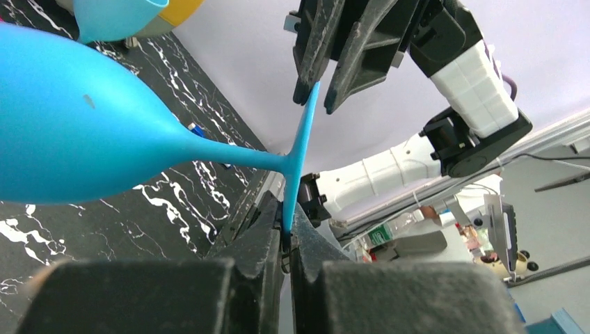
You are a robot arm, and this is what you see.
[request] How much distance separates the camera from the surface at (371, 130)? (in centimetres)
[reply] 76.4 cm
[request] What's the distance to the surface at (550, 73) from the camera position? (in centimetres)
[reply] 63.2 cm
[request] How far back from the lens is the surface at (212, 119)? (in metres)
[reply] 0.640 m
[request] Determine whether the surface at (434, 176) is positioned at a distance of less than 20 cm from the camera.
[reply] no
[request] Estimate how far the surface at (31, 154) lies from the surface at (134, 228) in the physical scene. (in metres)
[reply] 0.291 m
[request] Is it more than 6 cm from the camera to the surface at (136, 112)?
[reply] yes
